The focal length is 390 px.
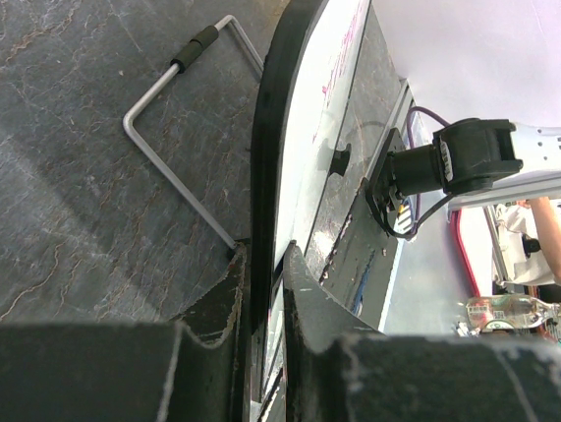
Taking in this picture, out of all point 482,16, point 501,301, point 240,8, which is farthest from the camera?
point 501,301

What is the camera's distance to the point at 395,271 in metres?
0.501

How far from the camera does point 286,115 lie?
0.080m

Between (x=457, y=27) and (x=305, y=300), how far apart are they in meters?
0.726

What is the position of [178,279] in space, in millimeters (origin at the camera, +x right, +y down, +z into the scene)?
(-57, 38, 215)

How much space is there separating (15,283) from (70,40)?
0.117 meters

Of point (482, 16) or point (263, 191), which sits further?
point (482, 16)

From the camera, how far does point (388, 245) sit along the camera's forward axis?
497 mm

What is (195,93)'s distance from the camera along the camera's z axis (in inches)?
9.90

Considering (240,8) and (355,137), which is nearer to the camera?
(240,8)

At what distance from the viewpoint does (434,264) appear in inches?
26.81

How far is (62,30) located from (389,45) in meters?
0.655

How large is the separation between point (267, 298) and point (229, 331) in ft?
0.101

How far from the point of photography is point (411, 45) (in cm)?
70.3

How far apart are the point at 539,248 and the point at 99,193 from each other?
1.546 metres

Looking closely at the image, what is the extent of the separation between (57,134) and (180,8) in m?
0.134

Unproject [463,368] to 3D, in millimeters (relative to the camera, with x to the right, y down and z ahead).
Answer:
(15, 13, 33)

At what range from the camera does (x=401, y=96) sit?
2.319 ft

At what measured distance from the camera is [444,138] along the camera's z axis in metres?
0.474

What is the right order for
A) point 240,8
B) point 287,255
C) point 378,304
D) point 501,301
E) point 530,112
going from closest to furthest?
1. point 287,255
2. point 240,8
3. point 378,304
4. point 530,112
5. point 501,301

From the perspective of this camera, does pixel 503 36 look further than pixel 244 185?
Yes

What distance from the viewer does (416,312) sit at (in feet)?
1.803

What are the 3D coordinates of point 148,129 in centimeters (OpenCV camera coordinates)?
(-7.4, -4.6, 21.5)
